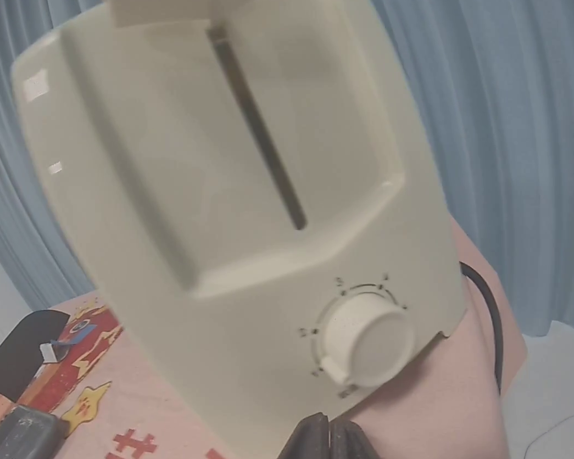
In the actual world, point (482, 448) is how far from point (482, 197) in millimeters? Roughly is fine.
758 millimeters

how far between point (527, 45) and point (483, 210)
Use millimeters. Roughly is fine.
429 millimeters

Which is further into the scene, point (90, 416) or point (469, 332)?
Point (90, 416)

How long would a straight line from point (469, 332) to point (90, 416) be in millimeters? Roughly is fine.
266 millimeters

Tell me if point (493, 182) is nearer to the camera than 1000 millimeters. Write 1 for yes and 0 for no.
1

